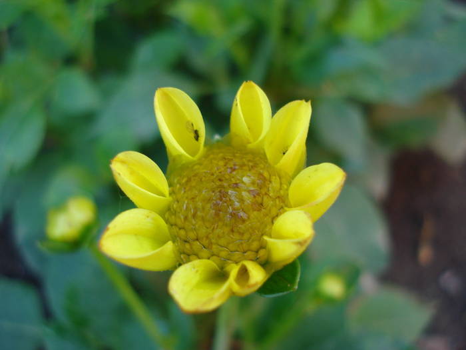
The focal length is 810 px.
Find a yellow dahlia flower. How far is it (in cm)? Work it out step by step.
Pixel: (222, 199)
Opposite edges: (130, 265), (309, 119)
Size in pixels = √((309 − 130)² + (265 − 119)²) = 231 px
Physical size ≈ 4.8 cm
Depth = focal length × physical size ÷ size in pixels = 810 × 4.8 ÷ 231 = 16.8 cm
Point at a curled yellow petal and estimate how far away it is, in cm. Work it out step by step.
Pixel: (139, 241)
Opposite edges: (106, 227), (176, 257)
Size in pixels = √((176 − 106)² + (257 − 227)²) = 76 px
Physical size ≈ 1.5 cm
Depth = focal length × physical size ÷ size in pixels = 810 × 1.5 ÷ 76 = 16.0 cm
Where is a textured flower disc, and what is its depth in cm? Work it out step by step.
Pixel: (226, 205)
Opposite edges: (179, 259), (267, 160)
Size in pixels = √((267 − 179)² + (259 − 160)²) = 132 px
Physical size ≈ 2.8 cm
Depth = focal length × physical size ÷ size in pixels = 810 × 2.8 ÷ 132 = 17.2 cm
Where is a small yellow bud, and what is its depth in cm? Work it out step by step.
Pixel: (70, 219)
Opposite edges: (47, 237), (93, 202)
Size in pixels = √((93 − 47)² + (237 − 202)²) = 58 px
Physical size ≈ 1.5 cm
Depth = focal length × physical size ÷ size in pixels = 810 × 1.5 ÷ 58 = 20.9 cm
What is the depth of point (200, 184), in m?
0.172
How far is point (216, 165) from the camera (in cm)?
17.4
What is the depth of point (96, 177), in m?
0.296
